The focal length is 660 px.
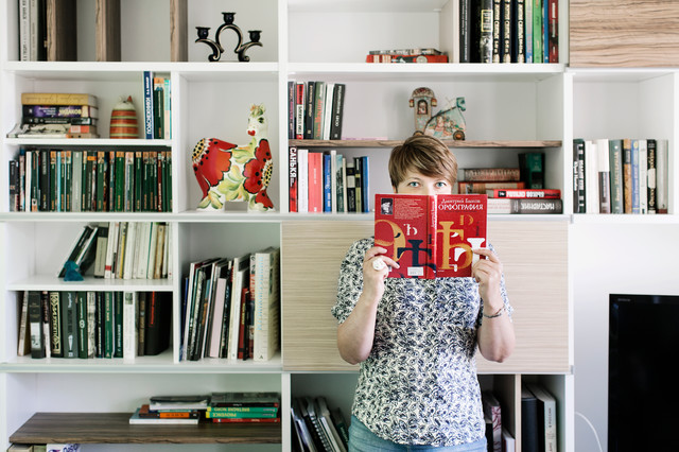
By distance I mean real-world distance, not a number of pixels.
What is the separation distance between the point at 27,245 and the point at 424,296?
1542 millimetres

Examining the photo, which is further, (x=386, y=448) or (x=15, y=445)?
(x=15, y=445)

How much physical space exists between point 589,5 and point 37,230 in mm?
2105

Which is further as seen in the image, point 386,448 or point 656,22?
point 656,22

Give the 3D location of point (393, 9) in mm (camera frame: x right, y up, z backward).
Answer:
(195, 791, -2393)

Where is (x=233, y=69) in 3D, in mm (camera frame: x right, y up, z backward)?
(-353, 523, -2191)

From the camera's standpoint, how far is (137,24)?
96.3 inches

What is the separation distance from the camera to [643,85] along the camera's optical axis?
7.86 feet

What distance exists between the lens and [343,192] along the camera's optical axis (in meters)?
2.23

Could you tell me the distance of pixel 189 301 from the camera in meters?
2.24

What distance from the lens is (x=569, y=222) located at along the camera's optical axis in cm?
215

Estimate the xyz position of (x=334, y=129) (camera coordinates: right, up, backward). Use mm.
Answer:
(-16, 325, -2219)

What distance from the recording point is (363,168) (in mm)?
2236

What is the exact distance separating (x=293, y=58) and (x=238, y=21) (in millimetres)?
253

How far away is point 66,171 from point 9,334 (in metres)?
0.59

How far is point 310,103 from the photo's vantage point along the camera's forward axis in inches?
86.9

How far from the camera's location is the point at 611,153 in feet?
7.22

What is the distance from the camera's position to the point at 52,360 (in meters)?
2.25

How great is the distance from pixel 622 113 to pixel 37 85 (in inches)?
85.8

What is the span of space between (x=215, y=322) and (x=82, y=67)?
97cm

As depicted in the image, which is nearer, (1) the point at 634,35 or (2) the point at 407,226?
(2) the point at 407,226
